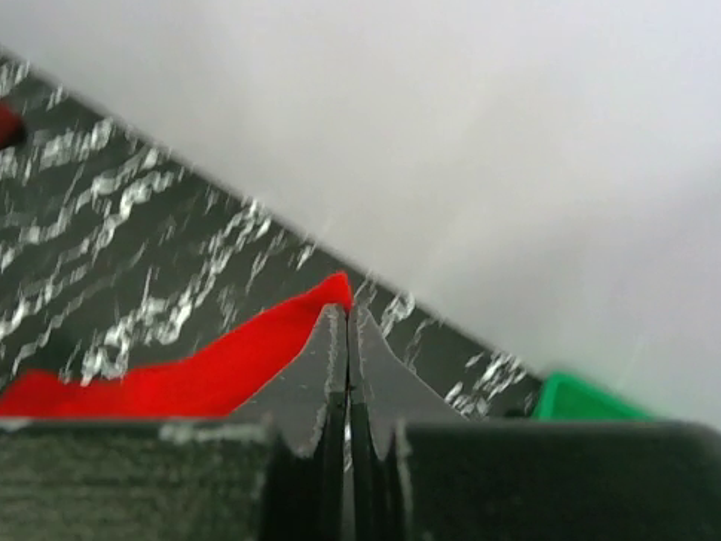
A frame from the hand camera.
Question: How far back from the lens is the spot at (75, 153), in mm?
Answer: 727 millimeters

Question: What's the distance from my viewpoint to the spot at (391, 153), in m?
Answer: 0.58 meters

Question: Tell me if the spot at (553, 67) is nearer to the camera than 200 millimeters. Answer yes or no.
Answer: No

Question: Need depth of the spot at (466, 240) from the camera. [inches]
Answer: 24 inches

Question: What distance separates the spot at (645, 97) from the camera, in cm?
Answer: 42 centimeters

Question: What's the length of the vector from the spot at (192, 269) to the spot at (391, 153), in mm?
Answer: 271 millimeters

